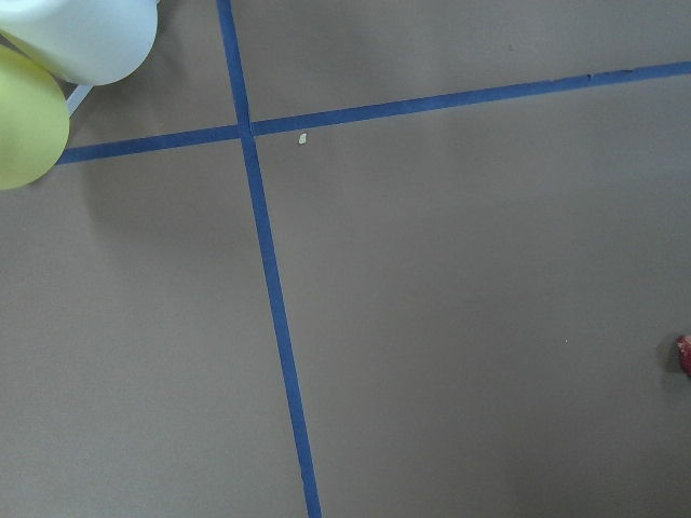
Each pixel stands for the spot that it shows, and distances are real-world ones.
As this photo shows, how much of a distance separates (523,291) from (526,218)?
0.188 ft

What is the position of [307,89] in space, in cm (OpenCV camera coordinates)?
(-2.8, -12.6, 36.6)

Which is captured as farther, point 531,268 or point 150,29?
point 531,268

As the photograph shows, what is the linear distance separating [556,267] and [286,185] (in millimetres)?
219

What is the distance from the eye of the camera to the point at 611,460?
0.409 meters

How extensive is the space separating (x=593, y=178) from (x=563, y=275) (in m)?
0.080

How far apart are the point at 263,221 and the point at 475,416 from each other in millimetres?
222

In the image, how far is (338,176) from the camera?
0.372 metres

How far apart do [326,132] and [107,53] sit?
0.521 ft

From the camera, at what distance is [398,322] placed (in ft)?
1.256

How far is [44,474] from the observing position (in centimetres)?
36.0

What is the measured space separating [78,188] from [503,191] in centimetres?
31.1

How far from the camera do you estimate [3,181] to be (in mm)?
257

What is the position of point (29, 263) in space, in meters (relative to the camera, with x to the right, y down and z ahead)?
(-0.221, 0.001, 0.351)

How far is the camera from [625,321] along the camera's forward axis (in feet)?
1.322

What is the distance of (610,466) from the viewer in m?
0.409

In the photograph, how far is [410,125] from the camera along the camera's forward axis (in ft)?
1.233

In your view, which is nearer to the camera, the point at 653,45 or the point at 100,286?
the point at 100,286

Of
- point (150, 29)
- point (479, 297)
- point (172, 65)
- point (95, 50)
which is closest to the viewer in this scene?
point (95, 50)

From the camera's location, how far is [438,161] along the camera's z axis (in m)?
0.379

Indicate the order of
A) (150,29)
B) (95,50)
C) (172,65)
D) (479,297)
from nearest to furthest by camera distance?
1. (95,50)
2. (150,29)
3. (172,65)
4. (479,297)

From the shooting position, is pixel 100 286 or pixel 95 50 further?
pixel 100 286

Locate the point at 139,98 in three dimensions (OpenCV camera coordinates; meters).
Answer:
(-0.145, -0.115, 0.354)
